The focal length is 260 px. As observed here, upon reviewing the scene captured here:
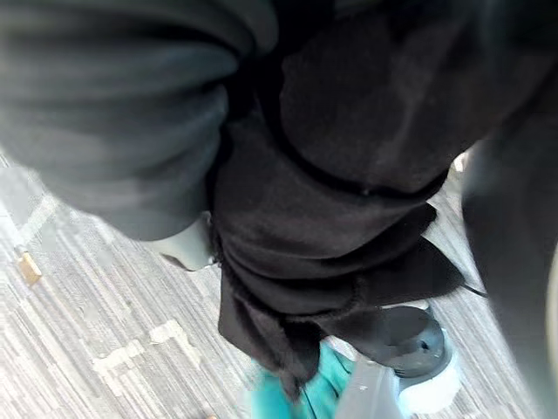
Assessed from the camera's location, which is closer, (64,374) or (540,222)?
(540,222)

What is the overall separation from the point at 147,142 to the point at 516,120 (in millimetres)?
149

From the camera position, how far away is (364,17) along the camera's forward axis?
64 mm

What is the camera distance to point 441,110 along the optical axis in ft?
0.28

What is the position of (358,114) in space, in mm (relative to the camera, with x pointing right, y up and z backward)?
(22, 27, -68)

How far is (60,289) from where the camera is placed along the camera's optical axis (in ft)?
3.57

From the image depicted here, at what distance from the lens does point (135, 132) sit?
60 mm

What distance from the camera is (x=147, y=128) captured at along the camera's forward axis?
6.0 cm

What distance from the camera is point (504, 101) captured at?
8.7 cm

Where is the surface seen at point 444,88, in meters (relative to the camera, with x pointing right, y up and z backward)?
(0.053, 0.040, -0.080)

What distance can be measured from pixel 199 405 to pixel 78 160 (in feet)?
3.94

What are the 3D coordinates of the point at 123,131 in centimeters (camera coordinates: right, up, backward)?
(-3.3, 2.0, -5.9)

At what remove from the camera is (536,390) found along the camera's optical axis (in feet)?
0.54

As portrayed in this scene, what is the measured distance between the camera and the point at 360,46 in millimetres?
62

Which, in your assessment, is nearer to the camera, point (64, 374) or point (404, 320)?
point (404, 320)

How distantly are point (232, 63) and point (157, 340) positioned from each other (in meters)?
1.14

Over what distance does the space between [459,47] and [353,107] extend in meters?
0.04

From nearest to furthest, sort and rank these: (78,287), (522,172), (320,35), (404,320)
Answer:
(320,35) < (522,172) < (404,320) < (78,287)

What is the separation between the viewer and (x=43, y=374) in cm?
119.0

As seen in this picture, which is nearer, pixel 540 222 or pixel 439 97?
pixel 439 97

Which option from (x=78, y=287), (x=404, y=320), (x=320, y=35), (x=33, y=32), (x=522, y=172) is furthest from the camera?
(x=78, y=287)

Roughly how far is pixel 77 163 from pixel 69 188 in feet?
0.04
